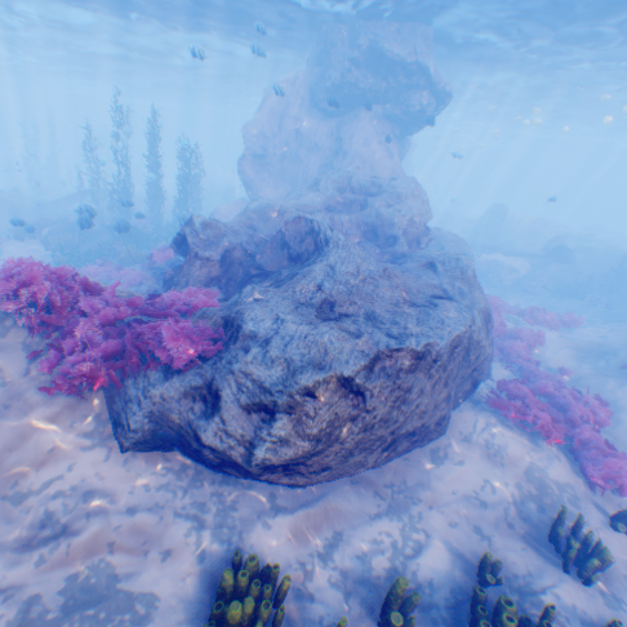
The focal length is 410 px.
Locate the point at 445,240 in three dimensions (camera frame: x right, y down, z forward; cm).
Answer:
(661, -365, 2031)

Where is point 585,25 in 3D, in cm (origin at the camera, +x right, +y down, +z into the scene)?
(1255, -1332, 1838)

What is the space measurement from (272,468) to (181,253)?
7.43 m

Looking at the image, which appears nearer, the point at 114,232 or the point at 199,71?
the point at 114,232

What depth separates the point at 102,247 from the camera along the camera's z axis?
20514 mm

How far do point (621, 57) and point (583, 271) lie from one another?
12.5m

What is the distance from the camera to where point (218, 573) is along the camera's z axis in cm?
527

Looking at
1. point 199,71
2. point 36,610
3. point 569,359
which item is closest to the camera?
point 36,610

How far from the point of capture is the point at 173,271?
1134 centimetres

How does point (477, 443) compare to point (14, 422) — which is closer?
point (14, 422)

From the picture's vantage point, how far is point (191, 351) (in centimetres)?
632

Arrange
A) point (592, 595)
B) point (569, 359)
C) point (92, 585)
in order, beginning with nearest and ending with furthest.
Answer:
1. point (92, 585)
2. point (592, 595)
3. point (569, 359)

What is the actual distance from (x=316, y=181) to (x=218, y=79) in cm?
2841

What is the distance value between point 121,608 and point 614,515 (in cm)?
811

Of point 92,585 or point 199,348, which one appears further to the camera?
point 199,348

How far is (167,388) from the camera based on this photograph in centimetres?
625

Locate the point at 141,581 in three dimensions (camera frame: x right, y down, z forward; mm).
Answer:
(-1999, 3113, 4950)

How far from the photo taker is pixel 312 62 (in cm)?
2400

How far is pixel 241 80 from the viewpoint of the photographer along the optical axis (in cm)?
3838

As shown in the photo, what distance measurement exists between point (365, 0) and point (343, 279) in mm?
16679

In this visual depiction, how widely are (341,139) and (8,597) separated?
22.2m

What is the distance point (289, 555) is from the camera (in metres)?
5.82

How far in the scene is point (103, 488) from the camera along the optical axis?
575 cm
